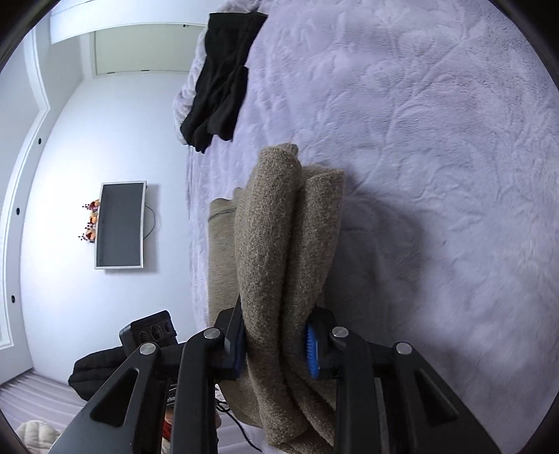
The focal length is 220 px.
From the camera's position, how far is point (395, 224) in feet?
0.45

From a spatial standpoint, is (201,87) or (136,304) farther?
(136,304)

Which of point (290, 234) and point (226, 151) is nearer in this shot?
point (290, 234)

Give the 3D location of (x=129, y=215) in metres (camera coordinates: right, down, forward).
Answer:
(-1.182, -0.180, 1.466)

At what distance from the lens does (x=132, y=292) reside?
1382 mm

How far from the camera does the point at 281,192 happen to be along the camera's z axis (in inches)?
3.48

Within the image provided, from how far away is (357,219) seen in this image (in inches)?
6.55

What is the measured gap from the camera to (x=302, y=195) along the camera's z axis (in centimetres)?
9.2

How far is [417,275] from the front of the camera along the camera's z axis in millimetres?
121

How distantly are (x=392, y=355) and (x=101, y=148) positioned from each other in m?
2.40

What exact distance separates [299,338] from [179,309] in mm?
1709

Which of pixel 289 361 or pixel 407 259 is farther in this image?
pixel 407 259

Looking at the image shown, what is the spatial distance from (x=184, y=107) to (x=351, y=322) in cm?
94.3

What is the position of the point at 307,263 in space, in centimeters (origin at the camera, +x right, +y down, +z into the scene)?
(1.4, 1.1, 9.0)

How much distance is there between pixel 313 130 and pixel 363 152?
0.260 feet

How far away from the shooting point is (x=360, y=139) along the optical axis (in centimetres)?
15.7

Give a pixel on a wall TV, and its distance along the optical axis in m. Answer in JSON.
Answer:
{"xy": [120, 225], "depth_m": 1.411}

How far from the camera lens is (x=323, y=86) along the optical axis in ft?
0.63
